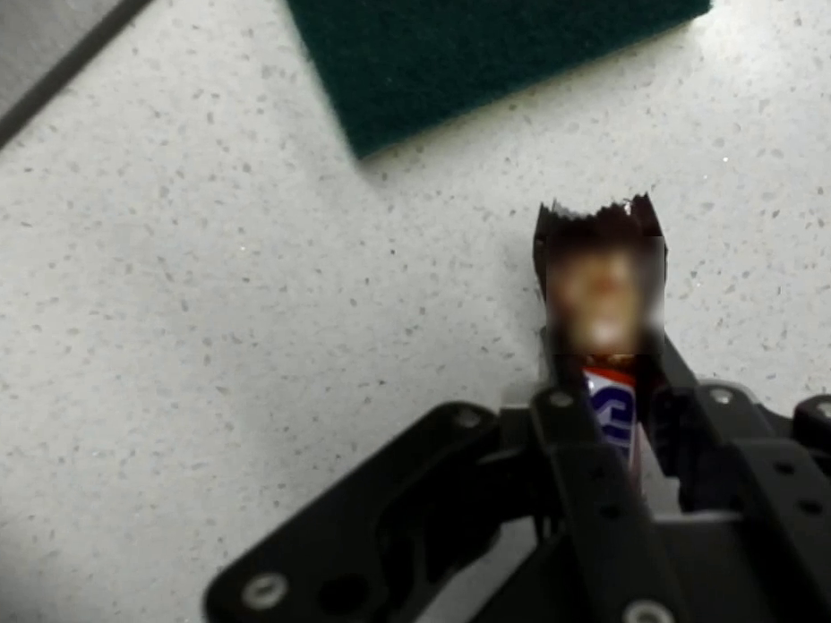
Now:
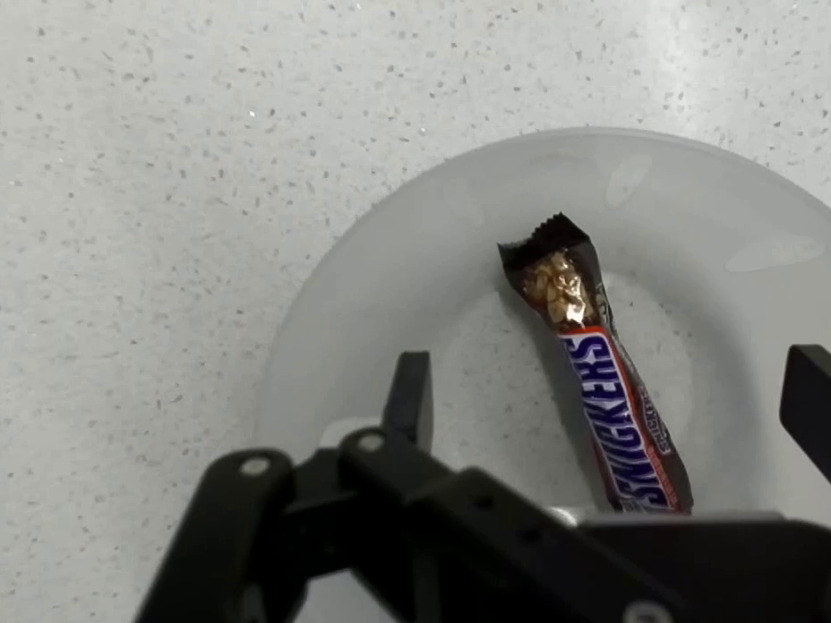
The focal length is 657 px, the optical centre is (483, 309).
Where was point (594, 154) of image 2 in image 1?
out of view
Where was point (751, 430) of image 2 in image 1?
out of view
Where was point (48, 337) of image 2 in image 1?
out of view
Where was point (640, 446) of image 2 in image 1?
out of view
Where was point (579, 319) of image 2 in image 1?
moved
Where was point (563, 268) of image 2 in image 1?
moved
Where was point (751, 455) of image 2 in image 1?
out of view
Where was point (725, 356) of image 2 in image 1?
out of view
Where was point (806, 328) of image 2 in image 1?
out of view
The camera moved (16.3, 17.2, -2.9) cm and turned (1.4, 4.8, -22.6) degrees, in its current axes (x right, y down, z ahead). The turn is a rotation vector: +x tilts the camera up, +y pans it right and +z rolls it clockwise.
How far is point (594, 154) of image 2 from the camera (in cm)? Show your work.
Same point in image 1: out of view, so can't triangulate
Depth by eye ≈ 23.2 cm
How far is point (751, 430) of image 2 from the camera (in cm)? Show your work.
Same point in image 1: out of view, so can't triangulate
Depth by eye ≈ 26.6 cm
